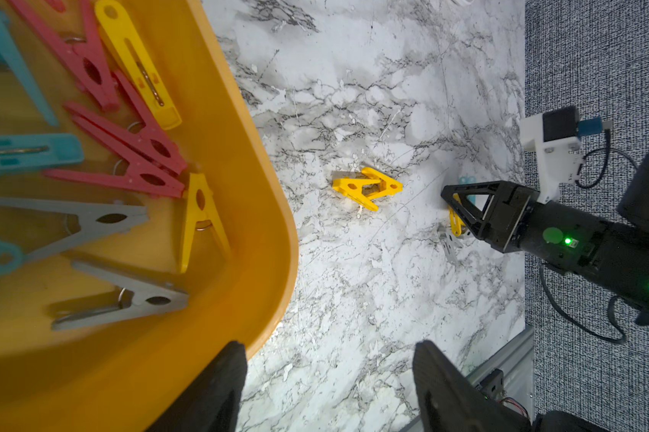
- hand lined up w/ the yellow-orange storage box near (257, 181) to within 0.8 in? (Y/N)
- N
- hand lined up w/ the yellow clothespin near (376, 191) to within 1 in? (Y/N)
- N
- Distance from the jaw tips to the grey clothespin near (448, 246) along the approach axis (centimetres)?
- 22.5 cm
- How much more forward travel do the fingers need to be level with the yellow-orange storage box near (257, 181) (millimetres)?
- 57 mm
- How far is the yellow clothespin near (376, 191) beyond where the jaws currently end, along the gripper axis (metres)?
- 0.173 m
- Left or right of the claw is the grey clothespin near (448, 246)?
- right
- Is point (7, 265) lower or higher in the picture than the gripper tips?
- higher
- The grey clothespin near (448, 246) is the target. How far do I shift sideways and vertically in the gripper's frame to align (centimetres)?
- 16.9 cm to the right, then 11.3 cm down
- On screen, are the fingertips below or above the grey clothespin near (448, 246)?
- below
